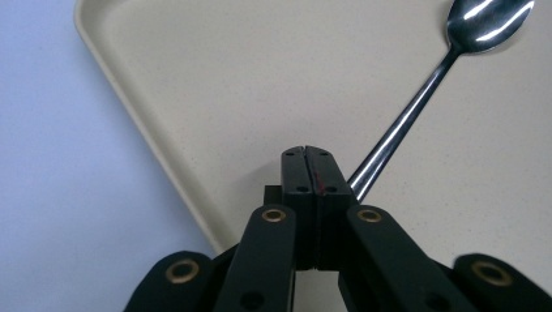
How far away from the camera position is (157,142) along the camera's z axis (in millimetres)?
116

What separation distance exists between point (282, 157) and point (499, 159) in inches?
4.16

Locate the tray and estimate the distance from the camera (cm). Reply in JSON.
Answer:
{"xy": [215, 78], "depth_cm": 14.1}

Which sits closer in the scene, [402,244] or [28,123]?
[402,244]

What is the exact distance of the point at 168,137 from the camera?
12.5cm

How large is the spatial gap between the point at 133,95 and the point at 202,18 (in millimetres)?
61

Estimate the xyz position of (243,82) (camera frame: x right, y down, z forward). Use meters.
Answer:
(-0.016, -0.036, 0.140)

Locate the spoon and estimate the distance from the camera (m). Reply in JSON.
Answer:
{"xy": [416, 109], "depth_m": 0.139}

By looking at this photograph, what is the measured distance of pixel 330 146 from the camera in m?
0.128

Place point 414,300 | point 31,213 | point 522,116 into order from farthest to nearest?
point 522,116, point 31,213, point 414,300

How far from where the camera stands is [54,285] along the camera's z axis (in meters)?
0.102

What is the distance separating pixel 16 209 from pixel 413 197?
0.164 meters

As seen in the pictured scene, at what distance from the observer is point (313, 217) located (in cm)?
7.9

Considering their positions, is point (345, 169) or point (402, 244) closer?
point (402, 244)

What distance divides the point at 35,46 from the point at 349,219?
0.178 m

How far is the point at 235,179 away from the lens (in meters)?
0.120

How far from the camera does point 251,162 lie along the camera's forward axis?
0.123 metres

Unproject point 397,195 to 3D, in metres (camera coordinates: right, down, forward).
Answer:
(0.052, 0.017, 0.120)

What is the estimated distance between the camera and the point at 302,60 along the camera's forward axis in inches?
5.82
